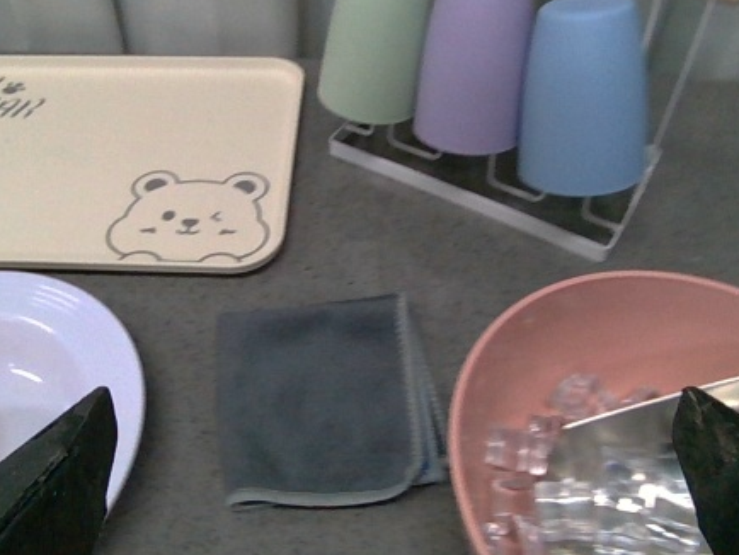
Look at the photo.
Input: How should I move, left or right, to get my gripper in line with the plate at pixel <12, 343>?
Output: Left.
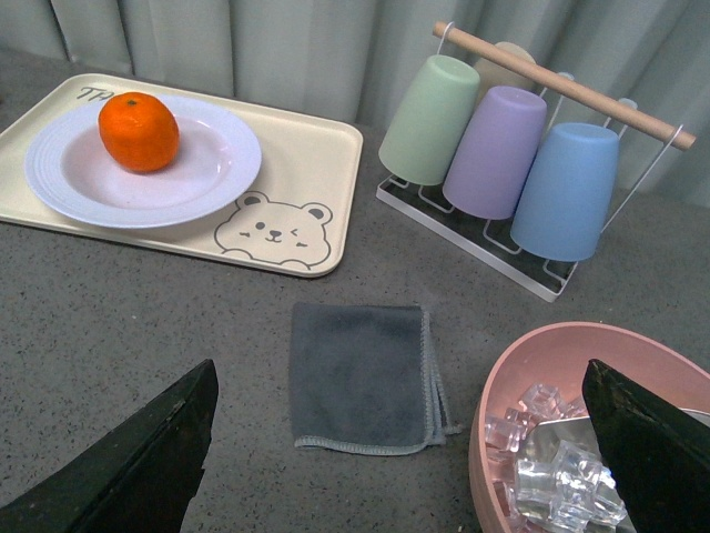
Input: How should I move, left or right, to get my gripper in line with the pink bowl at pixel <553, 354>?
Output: Right.
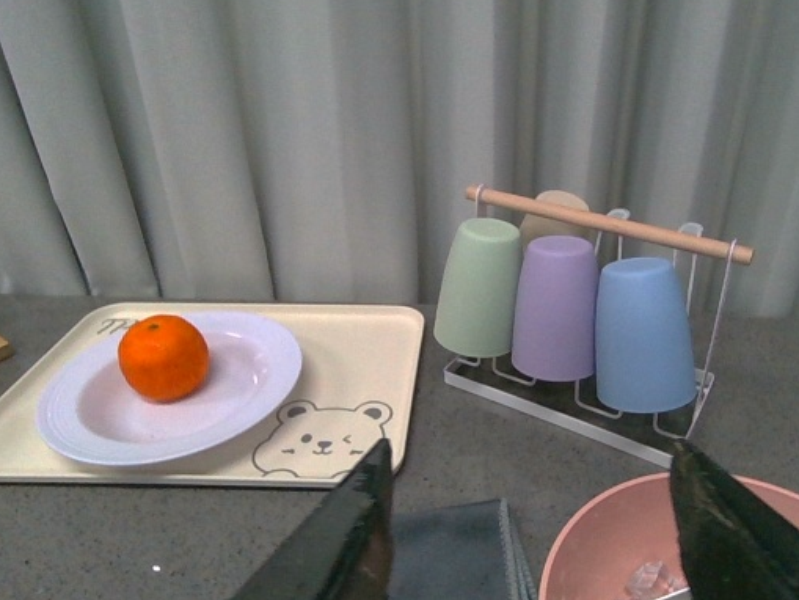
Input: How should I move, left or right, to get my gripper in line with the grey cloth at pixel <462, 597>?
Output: Left.
